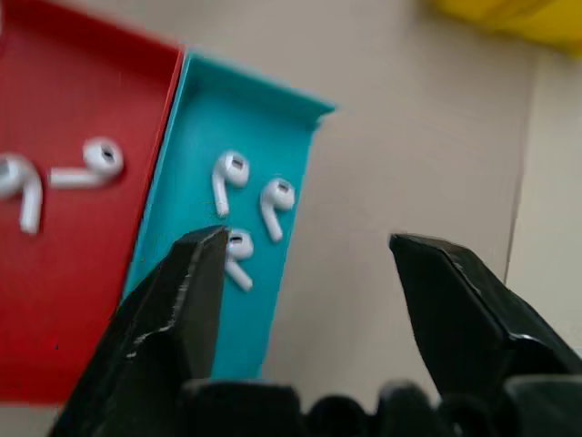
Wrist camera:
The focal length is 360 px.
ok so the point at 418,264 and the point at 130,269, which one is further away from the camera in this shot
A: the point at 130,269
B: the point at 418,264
A

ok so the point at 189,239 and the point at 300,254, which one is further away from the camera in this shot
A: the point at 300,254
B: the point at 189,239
A

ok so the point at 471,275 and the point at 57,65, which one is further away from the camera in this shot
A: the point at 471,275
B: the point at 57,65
B

